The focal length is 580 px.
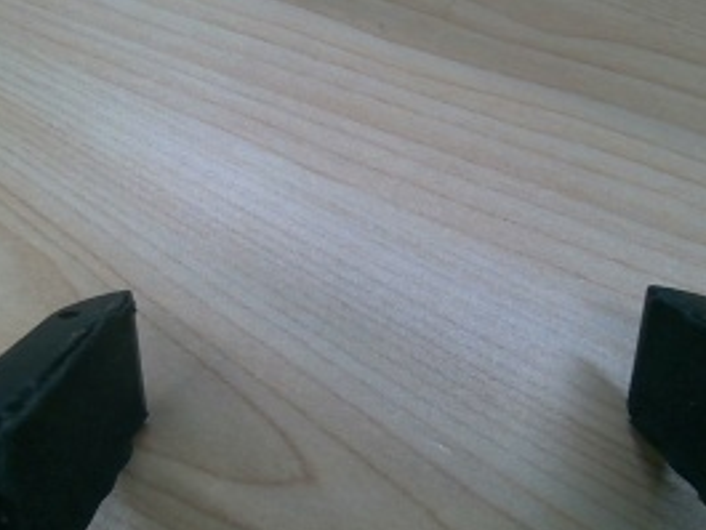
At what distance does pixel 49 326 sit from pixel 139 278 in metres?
0.042

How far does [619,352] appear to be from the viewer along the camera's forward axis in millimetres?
110

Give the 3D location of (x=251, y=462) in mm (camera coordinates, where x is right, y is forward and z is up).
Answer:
(-17, 98, -34)

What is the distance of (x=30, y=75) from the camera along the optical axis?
0.458ft

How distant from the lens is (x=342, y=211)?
12.3 cm

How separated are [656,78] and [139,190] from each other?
126mm

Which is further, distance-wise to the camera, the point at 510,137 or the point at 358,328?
the point at 510,137

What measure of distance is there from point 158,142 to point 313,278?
0.050m

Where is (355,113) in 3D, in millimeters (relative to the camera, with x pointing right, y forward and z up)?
(1, 137, 36)

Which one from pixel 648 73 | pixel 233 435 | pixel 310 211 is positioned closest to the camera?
pixel 233 435

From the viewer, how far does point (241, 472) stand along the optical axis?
9.7 cm

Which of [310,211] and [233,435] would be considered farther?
[310,211]

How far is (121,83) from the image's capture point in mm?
139

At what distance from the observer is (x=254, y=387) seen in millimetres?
105

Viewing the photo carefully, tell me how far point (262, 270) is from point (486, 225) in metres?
0.048

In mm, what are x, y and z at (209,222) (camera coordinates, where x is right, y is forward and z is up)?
(-30, 121, 9)

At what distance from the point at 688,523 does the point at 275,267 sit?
8.5 centimetres

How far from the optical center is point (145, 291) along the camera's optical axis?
0.113 m

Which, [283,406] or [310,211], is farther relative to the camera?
[310,211]

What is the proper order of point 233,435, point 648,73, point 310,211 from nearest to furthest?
point 233,435
point 310,211
point 648,73

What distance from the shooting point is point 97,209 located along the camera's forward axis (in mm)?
122

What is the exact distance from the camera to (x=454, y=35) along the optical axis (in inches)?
5.89

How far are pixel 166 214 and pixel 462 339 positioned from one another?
2.61 inches
